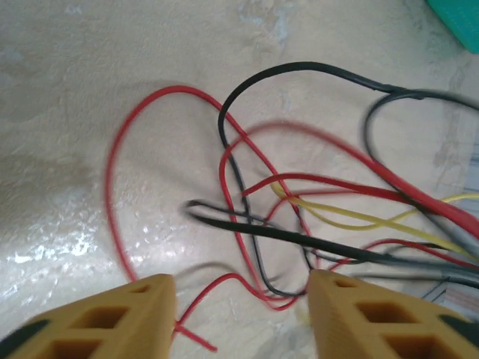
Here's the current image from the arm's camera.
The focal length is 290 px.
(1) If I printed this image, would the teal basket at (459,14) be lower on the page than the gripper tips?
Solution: no
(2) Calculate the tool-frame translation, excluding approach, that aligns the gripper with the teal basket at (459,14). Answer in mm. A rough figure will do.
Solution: 225 mm right; 92 mm up
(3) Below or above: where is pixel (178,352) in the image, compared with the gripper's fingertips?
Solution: below
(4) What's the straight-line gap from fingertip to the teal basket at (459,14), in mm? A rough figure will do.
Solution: 364 mm
